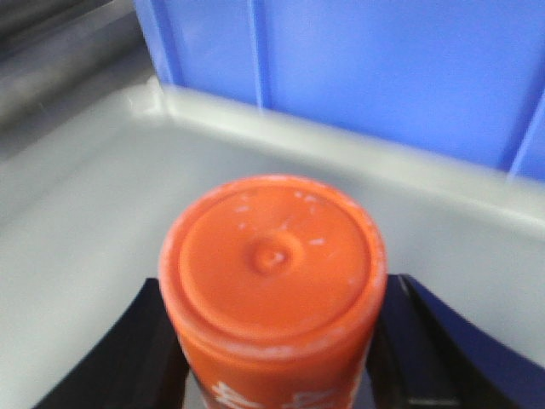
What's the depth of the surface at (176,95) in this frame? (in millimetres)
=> 304
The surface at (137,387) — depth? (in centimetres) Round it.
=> 7
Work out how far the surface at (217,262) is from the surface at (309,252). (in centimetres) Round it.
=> 2
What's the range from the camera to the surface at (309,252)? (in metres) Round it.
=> 0.08
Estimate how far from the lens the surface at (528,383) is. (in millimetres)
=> 64
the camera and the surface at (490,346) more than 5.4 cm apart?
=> yes
